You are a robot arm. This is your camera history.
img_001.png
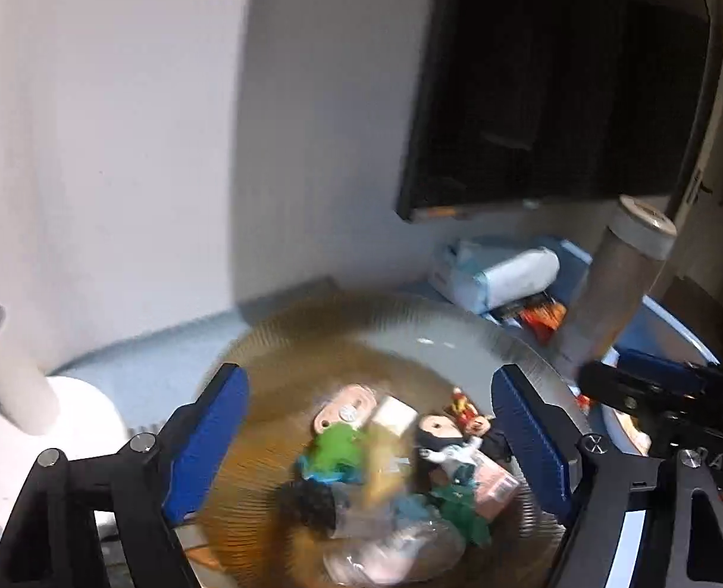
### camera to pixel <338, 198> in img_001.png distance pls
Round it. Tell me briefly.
Close to 33cm.

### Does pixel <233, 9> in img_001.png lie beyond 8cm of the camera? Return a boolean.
true

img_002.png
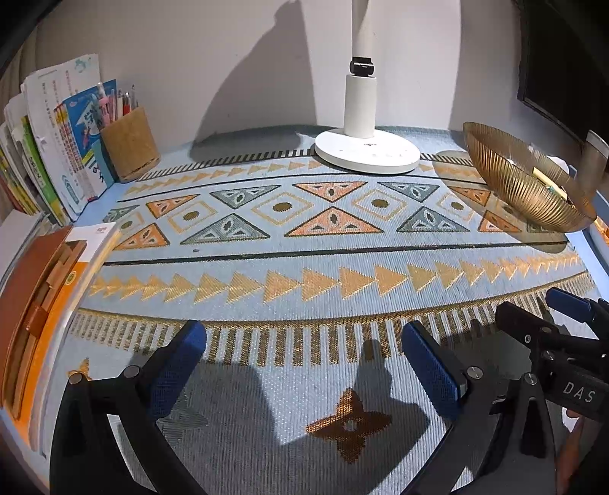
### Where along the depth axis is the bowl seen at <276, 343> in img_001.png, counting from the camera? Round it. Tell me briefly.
27cm from the camera.

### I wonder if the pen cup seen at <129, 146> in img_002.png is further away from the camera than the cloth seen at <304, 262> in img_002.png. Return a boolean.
true

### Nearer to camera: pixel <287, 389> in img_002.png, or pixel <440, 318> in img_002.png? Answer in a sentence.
Pixel <287, 389> in img_002.png is closer.

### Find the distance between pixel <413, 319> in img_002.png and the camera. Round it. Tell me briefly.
Close to 14cm.

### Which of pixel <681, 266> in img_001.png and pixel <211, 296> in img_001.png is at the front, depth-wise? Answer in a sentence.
That's pixel <211, 296> in img_001.png.

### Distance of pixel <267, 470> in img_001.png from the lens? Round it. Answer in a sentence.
The depth is 23cm.

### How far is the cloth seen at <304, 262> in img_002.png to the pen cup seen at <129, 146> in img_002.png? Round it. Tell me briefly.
About 38cm, straight-line.

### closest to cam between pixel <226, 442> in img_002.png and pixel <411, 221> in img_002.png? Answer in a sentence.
The closer one is pixel <226, 442> in img_002.png.

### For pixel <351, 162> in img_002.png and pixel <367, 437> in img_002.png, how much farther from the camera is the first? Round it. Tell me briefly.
About 17cm further away.

